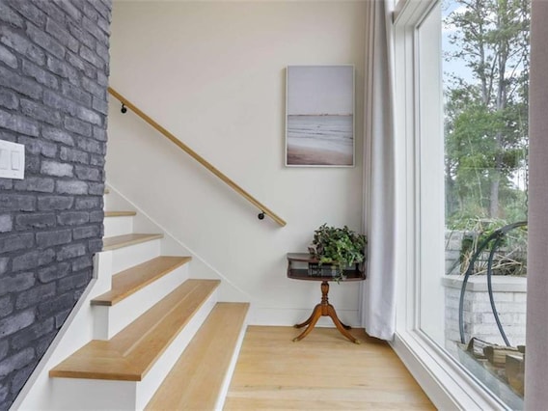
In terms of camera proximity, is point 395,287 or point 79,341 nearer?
point 79,341

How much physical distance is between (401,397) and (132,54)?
306cm

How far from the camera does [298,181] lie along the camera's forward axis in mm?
2541

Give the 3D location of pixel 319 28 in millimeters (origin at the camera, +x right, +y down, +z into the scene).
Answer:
(369, -1429, 2549)

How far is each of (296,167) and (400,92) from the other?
0.92 metres

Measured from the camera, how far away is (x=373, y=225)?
215 centimetres

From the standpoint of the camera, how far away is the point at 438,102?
1899 mm

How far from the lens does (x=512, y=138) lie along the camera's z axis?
1237 mm

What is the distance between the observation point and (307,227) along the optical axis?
254cm

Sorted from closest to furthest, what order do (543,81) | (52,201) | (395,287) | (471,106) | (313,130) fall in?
(543,81), (52,201), (471,106), (395,287), (313,130)

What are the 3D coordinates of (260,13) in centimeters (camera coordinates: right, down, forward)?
(-11, -157, 257)

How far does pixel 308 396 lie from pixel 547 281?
1.23m

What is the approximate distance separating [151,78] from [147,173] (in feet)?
2.59

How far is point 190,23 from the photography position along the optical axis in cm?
261

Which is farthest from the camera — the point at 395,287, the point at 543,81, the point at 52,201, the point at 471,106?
the point at 395,287

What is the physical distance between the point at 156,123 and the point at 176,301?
1.39m

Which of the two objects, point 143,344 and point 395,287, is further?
point 395,287

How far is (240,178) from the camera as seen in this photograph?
8.41ft

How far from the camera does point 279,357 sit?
195cm

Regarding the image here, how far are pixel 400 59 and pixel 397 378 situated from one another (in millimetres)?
2056

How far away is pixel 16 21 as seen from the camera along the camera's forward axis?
42.6 inches

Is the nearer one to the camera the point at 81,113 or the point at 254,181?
the point at 81,113

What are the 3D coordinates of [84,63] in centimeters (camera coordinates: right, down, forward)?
(-88, -66, 146)
